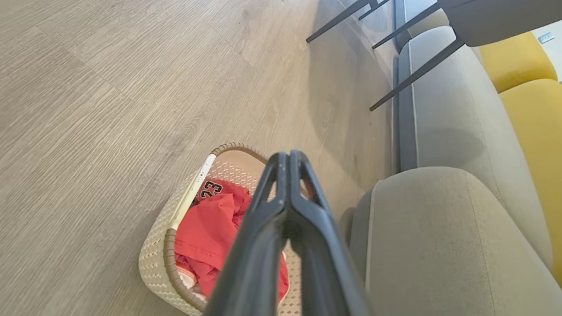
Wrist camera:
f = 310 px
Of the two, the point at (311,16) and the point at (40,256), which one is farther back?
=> point at (311,16)
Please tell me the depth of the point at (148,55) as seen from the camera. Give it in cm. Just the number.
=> 60.2
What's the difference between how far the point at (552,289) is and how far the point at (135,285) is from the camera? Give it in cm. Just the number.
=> 18.2
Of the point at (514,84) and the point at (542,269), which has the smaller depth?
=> point at (542,269)
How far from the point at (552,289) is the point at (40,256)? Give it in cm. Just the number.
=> 93.5
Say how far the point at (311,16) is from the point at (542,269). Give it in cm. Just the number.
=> 105.4
